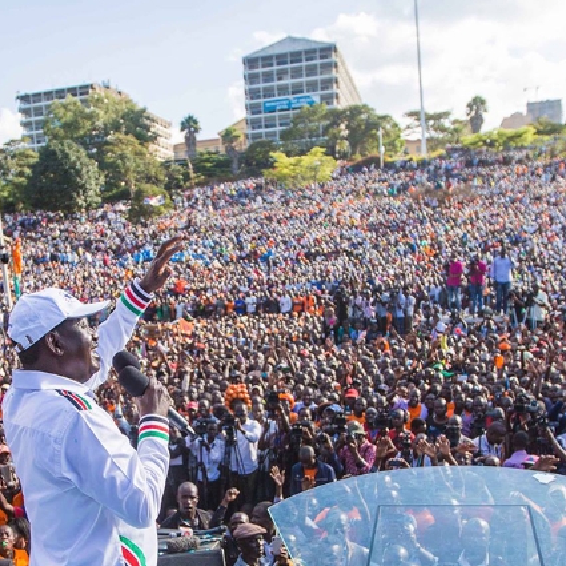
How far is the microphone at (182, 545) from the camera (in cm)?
257.0
